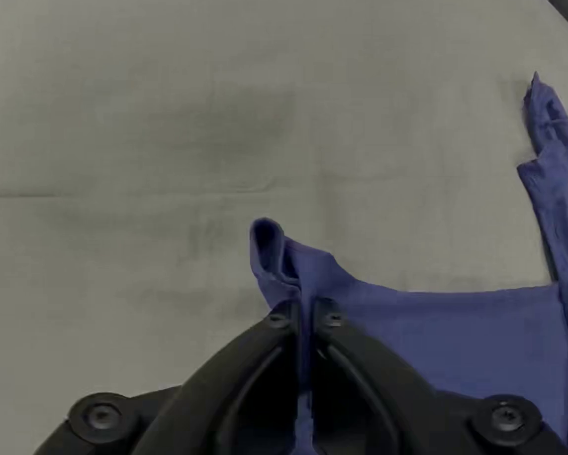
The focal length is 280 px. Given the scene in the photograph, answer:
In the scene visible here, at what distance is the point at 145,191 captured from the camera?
202 mm

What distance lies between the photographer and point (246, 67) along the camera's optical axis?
241 millimetres

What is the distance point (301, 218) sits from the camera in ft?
0.687

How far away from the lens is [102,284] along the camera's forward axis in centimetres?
18.2

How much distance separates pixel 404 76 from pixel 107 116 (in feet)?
1.010

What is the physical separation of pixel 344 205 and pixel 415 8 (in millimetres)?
355

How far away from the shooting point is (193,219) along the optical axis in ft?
0.661

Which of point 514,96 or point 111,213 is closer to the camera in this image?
point 111,213

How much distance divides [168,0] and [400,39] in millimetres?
307

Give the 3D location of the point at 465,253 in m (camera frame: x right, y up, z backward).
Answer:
(0.158, -0.029, -0.216)

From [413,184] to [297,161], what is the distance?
0.102 m

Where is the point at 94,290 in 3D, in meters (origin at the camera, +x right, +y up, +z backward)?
(-0.140, -0.053, -0.180)

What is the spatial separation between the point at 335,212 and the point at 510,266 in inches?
7.42

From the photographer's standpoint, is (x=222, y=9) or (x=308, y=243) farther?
(x=222, y=9)

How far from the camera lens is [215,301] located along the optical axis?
0.623 feet

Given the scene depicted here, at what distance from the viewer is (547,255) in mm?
225

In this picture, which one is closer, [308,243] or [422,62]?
[308,243]

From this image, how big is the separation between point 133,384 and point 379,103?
1.042 feet

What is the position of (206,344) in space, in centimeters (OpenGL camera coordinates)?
(-5.3, -8.2, -18.2)

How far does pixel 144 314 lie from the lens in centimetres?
18.2

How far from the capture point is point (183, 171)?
0.688 feet
